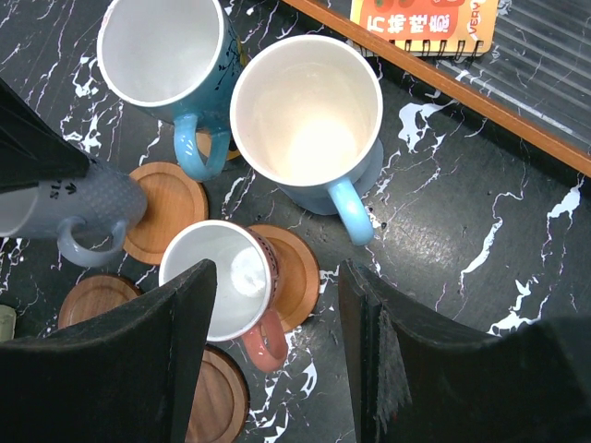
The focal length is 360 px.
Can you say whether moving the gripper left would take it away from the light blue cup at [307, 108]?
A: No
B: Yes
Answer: B: Yes
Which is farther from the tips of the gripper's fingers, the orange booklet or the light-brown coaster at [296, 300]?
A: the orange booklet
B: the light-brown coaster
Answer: A: the orange booklet
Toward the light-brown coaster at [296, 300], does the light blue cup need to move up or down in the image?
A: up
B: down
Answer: B: down
